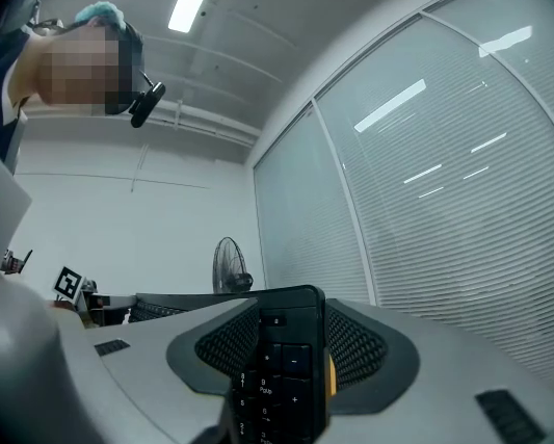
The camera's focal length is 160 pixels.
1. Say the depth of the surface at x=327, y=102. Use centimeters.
89.8 centimeters.
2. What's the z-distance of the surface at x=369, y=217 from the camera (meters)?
0.683 meters.
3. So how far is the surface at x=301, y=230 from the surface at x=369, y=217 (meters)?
0.490 meters.
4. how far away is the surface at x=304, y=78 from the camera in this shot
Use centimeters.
109.9 centimeters.
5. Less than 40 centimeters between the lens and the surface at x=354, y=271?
No.
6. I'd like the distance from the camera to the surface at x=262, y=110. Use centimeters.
163.4 centimeters.
